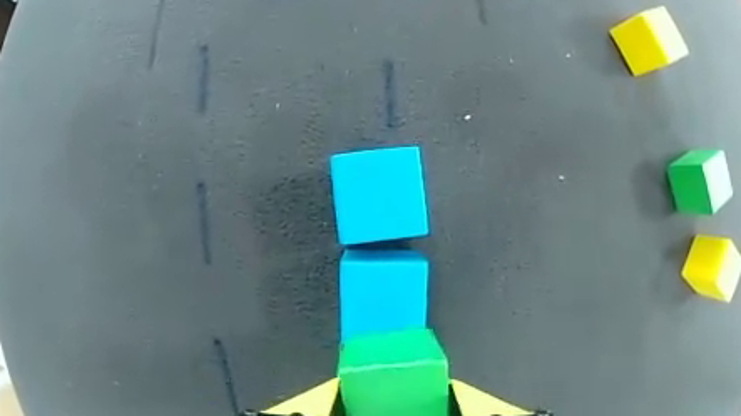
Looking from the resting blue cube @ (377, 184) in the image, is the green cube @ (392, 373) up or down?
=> down
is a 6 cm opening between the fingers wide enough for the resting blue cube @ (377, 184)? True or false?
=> true
